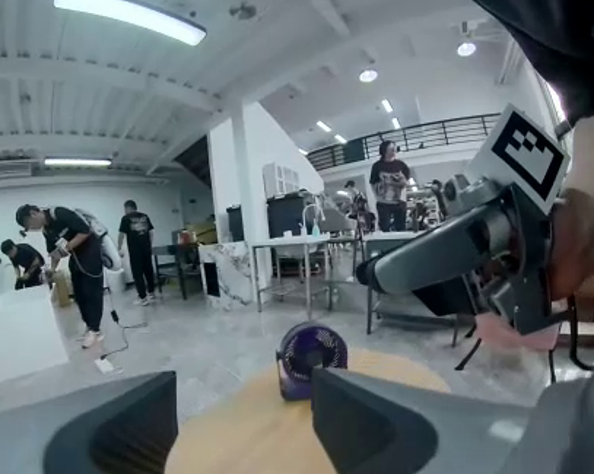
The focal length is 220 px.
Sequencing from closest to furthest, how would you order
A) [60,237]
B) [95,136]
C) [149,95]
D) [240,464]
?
[240,464]
[60,237]
[149,95]
[95,136]

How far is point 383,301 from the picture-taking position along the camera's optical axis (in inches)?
76.40

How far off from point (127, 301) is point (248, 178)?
2.809 meters

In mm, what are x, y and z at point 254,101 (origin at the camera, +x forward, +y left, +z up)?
(2682, 479, 1797)

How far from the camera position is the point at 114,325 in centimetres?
180.2

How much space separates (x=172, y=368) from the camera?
1.177 meters

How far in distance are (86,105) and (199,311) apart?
10.373 ft

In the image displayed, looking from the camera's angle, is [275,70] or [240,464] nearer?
[240,464]

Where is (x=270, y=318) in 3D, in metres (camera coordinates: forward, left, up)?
(2.139, 0.247, -0.831)

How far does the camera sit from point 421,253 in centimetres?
13.0

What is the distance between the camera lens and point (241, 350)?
148.0 cm

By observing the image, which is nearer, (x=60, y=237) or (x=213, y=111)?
(x=60, y=237)

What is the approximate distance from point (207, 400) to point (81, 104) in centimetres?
362.0

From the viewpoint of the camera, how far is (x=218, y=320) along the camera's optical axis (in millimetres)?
2096

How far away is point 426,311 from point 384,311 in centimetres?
33.4

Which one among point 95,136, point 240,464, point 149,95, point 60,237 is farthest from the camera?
point 95,136

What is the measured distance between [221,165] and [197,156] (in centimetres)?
101.4

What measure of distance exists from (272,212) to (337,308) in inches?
54.84

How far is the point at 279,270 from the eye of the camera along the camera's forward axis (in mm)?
2655

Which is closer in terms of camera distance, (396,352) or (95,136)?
(396,352)

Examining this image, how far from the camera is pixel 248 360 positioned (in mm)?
1346

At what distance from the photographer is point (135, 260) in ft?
9.082

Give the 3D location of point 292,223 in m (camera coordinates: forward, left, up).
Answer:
(2.678, 0.048, 0.158)
